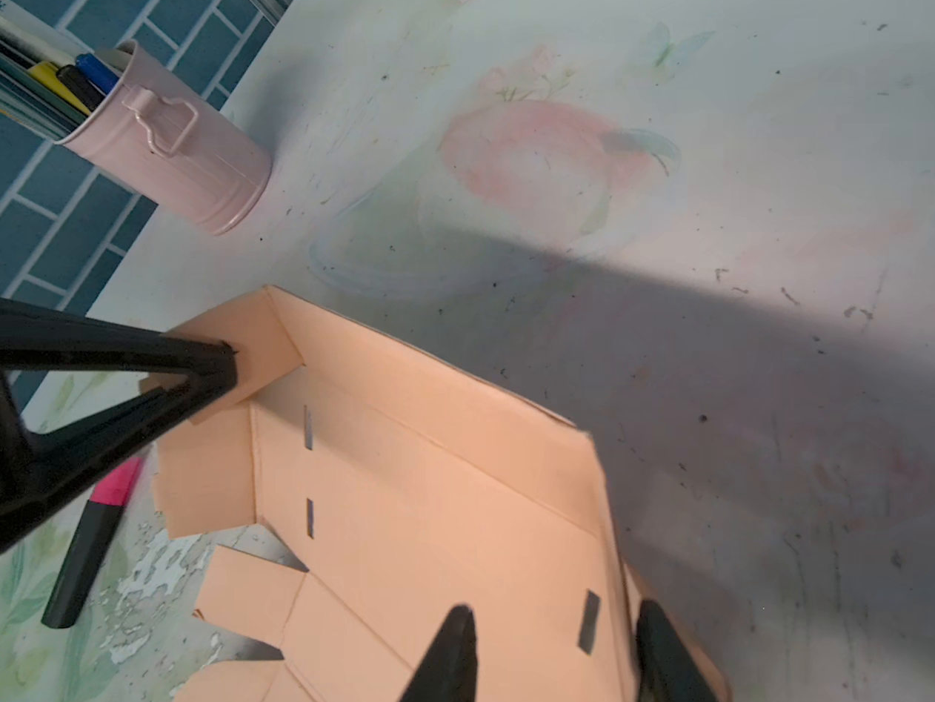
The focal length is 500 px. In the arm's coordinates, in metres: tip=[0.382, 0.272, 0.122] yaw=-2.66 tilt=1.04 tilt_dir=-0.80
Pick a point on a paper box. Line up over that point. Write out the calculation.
Paper box: pixel (427, 489)
Where the gripper would land: (673, 632)
Offset right in the picture: about -0.066 m
Offset up in the picture: about 0.039 m
Picture right, in the arm's axes = (cos(yaw), sin(yaw)) = (cos(-2.66), sin(-2.66)) = (-0.886, -0.463)
Picture up, in the arm's axes = (-sin(yaw), cos(yaw)) = (0.463, -0.886)
Move = offset right * picture right + offset up * picture up = -0.066 * (-0.886, -0.463) + 0.039 * (0.463, -0.886) = (0.077, -0.004) m
Target = tip + move = (0.382, 0.272) + (0.077, -0.004) = (0.459, 0.268) m
Distance to move = sqrt(0.077^2 + (-0.004)^2) = 0.077 m
Lined up before moving (within 0.02 m)? 0.077 >= 0.02, so no
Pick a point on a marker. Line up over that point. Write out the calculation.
Marker: pixel (101, 517)
Where the gripper would land: (673, 632)
Offset right in the picture: about -0.378 m
Offset up in the picture: about 0.060 m
Picture right, in the arm's axes = (cos(yaw), sin(yaw)) = (cos(-2.66), sin(-2.66)) = (-0.886, -0.463)
Picture up, in the arm's axes = (-sin(yaw), cos(yaw)) = (0.463, -0.886)
Move = offset right * picture right + offset up * picture up = -0.378 * (-0.886, -0.463) + 0.060 * (0.463, -0.886) = (0.363, 0.122) m
Target = tip + move = (0.382, 0.272) + (0.363, 0.122) = (0.745, 0.394) m
Distance to move = sqrt(0.363^2 + 0.122^2) = 0.383 m
Lined up before moving (within 0.02 m)? 0.383 >= 0.02, so no
